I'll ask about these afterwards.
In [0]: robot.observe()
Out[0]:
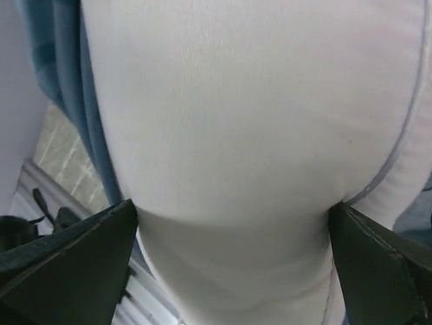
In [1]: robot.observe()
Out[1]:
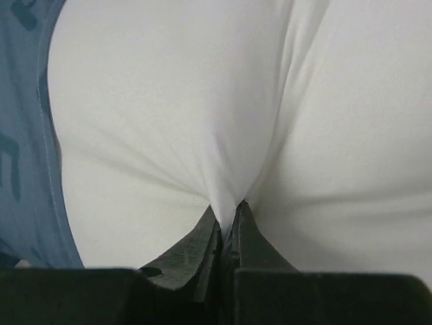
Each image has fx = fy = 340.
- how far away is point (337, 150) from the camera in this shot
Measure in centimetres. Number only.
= 12.3
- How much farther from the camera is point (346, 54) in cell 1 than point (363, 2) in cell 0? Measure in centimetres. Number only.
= 2.6
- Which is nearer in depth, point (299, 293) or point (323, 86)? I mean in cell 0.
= point (323, 86)
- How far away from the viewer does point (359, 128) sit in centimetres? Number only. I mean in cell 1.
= 11.9
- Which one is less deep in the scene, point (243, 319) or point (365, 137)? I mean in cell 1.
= point (243, 319)
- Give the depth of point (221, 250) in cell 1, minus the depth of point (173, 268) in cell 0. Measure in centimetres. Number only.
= -5.3
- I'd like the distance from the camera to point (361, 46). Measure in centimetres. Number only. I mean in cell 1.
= 12.0
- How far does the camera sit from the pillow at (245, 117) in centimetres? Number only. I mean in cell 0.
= 10.7
